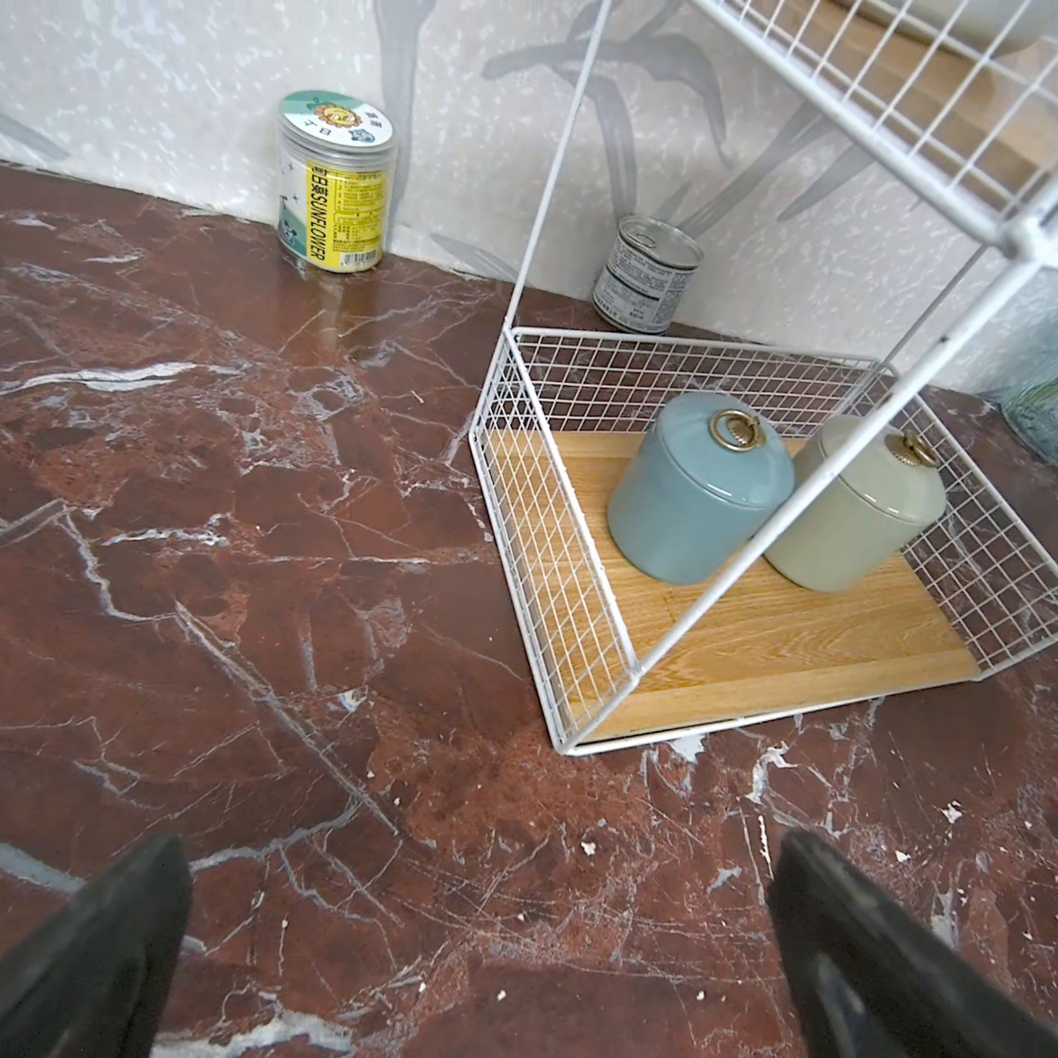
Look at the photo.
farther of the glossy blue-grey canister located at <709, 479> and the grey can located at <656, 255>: grey can
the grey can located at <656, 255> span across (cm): 6.6
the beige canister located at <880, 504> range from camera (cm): 31.1
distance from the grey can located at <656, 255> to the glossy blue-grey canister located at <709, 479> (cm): 25.9
